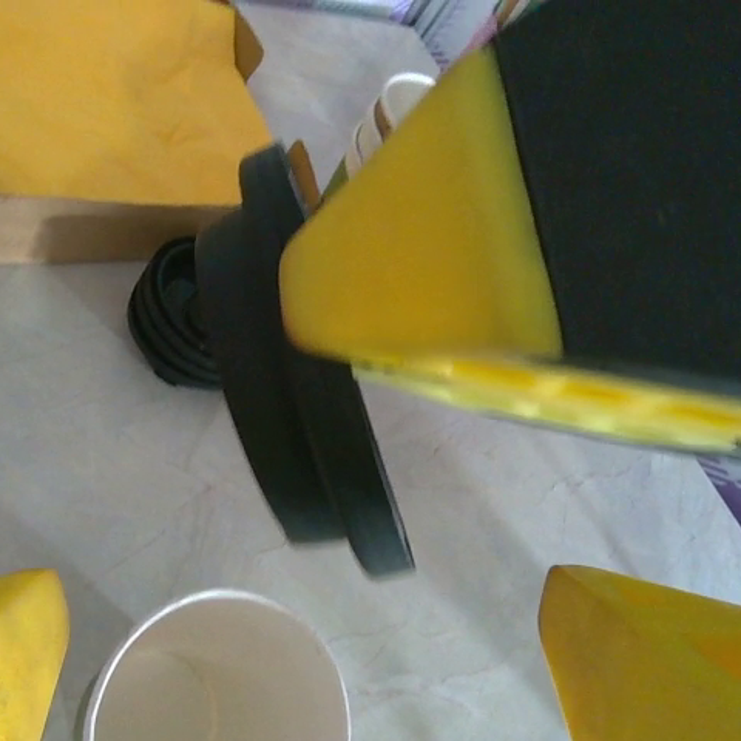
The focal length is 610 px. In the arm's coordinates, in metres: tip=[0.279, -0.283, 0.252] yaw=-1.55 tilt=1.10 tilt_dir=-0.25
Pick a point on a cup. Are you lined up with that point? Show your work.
Cup: pixel (224, 667)
Where the gripper would land, going straight down: (111, 682)
Error right in the picture ≈ 0.064 m
Error up in the picture ≈ 0.016 m
Picture right, in the arm's axes = (cos(yaw), sin(yaw)) = (cos(-1.55), sin(-1.55)) = (0.021, -1.000)
Picture up, in the arm's axes = (-sin(yaw), cos(yaw)) = (1.000, 0.021)
Move = error right · picture right + error up · picture up = 0.064 · (0.021, -1.000) + 0.016 · (1.000, 0.021) = (0.017, -0.064) m
New position = tip + move = (0.279, -0.283) + (0.017, -0.064) = (0.296, -0.347) m
Length of the move = √(0.017² + (-0.064)²) = 0.066 m
Lined up (within 0.02 m)? 0.066 ≥ 0.02, so no
